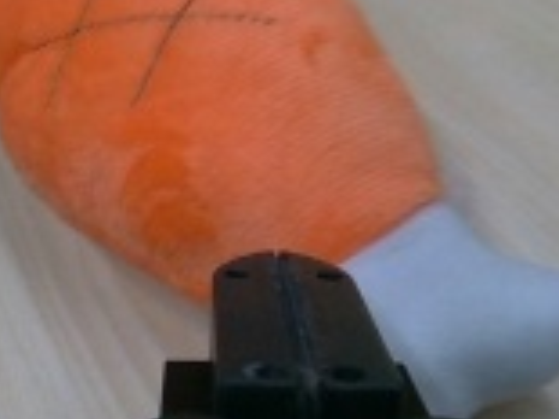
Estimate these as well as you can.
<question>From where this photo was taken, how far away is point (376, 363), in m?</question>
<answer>0.077 m</answer>
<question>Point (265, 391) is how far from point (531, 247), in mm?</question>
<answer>109 mm</answer>
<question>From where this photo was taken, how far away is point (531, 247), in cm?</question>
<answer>16.8 cm</answer>
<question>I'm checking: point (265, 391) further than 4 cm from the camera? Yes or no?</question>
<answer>Yes</answer>
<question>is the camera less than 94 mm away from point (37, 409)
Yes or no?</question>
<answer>No</answer>
